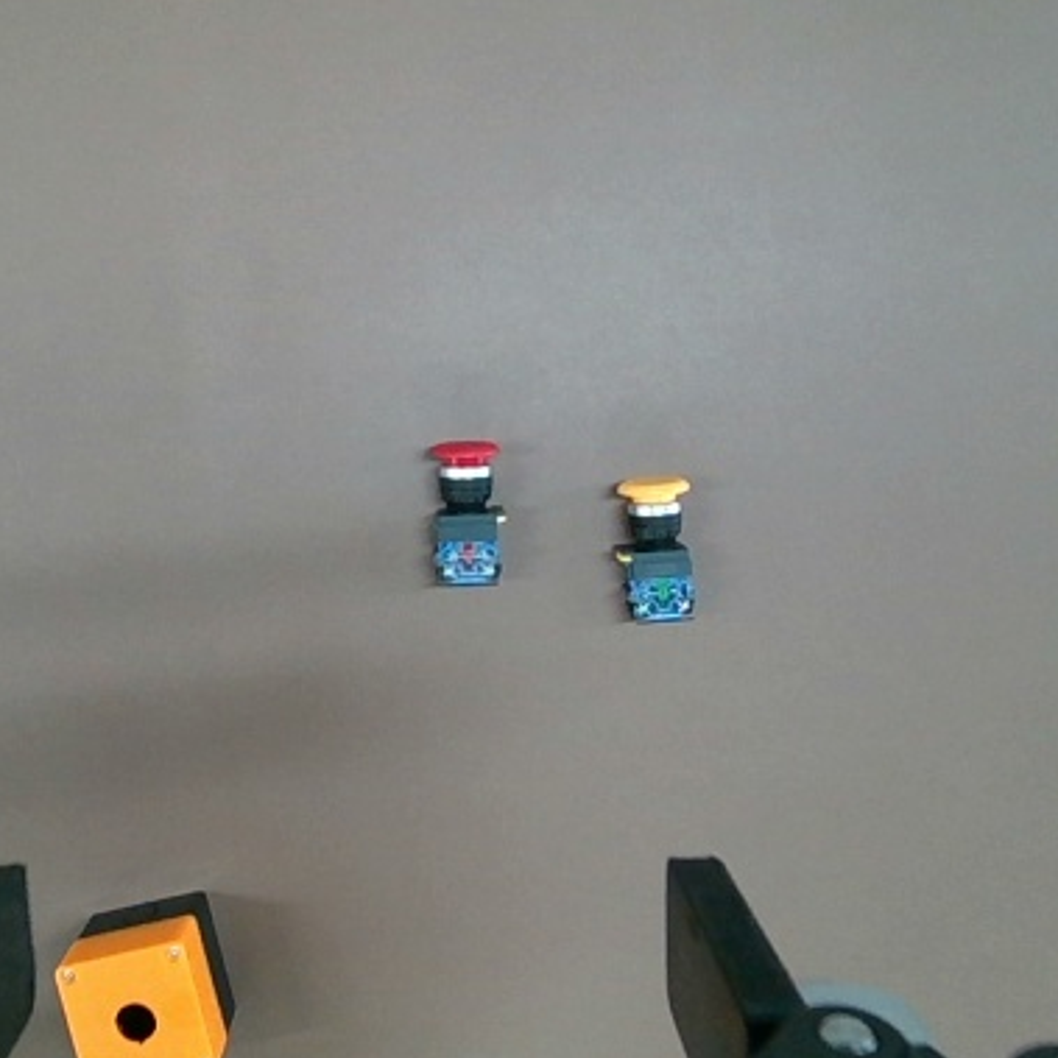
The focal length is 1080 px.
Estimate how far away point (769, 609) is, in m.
0.617
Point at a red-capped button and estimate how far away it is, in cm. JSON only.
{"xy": [470, 512], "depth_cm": 59.6}
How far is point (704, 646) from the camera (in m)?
0.619
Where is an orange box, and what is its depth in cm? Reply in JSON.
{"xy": [138, 995], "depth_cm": 57.3}
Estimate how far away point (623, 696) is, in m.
0.622
